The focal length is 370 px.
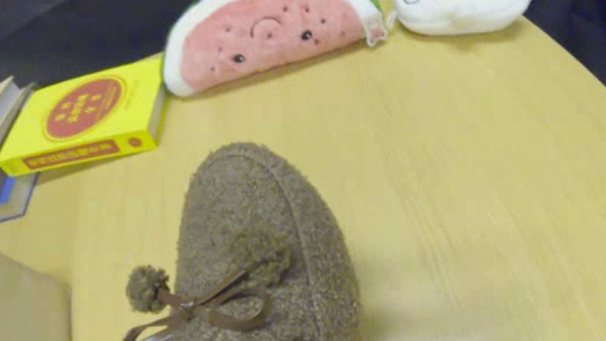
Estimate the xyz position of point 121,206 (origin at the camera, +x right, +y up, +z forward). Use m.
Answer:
(-0.217, -0.044, 0.402)

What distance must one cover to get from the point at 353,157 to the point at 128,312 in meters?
0.288

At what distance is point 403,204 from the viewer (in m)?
0.325

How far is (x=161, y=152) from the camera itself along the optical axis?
1.490 ft

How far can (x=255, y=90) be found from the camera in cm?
50.1

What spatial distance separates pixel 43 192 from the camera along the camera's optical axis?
46.2cm

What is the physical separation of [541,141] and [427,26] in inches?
9.51

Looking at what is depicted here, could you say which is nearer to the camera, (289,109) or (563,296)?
(563,296)

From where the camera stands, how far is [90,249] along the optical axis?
36.8 centimetres

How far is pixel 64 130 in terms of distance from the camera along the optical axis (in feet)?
1.484

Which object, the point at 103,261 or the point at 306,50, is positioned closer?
the point at 103,261

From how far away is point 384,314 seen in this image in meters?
0.253

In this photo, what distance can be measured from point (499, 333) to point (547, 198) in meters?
0.158

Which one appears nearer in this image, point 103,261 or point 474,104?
point 103,261

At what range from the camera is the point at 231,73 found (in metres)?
0.482

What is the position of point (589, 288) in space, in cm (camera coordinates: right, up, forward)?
(23.0, -10.8, 22.2)

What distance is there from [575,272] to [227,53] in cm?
47.3

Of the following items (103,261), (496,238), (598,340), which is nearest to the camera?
(598,340)

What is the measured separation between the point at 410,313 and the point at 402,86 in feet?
1.040

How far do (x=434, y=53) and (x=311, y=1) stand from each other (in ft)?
0.628

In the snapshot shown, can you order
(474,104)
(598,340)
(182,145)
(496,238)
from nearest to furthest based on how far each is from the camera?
(598,340)
(496,238)
(474,104)
(182,145)

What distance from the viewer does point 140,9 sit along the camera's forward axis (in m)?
0.669

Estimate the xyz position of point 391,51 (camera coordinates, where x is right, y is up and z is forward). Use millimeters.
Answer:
(122, 199, 501)
